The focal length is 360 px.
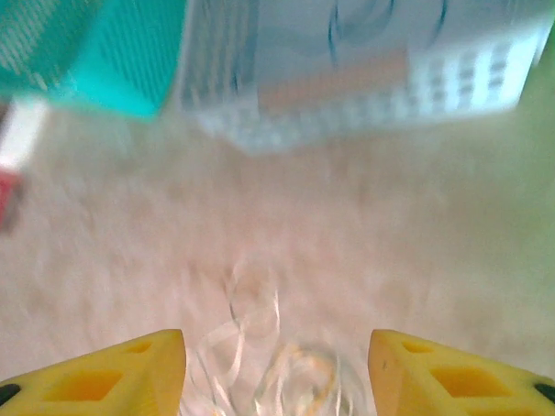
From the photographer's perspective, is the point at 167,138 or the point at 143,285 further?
the point at 167,138

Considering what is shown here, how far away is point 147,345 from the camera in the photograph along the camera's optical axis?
0.08m

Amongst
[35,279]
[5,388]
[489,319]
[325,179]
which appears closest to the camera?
[5,388]

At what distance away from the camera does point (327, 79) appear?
0.19m

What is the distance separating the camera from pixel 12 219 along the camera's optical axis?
0.45m

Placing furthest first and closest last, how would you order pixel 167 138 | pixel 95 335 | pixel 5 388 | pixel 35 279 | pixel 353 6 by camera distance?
1. pixel 35 279
2. pixel 167 138
3. pixel 95 335
4. pixel 353 6
5. pixel 5 388

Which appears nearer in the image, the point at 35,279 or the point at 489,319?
the point at 489,319

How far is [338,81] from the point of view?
0.607 feet

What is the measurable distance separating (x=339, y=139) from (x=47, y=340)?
0.34m

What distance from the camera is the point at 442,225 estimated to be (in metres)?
0.22

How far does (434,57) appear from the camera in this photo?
6.50 inches

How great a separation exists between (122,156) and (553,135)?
1.209 ft

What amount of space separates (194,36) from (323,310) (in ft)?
0.69

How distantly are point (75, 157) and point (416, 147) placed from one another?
380mm

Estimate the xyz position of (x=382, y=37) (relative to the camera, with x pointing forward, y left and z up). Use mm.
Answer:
(274, -79, 130)

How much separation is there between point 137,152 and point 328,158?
21.3 centimetres

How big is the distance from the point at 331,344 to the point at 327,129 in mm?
144

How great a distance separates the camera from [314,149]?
27.6 cm

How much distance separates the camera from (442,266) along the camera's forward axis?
0.21 metres

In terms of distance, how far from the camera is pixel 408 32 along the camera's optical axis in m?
0.27

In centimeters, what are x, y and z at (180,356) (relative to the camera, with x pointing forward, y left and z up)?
(8.8, 2.4, -3.7)

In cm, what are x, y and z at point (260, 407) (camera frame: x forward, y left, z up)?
(23.4, 1.1, -13.1)

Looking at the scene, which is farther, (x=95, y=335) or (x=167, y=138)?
(x=167, y=138)
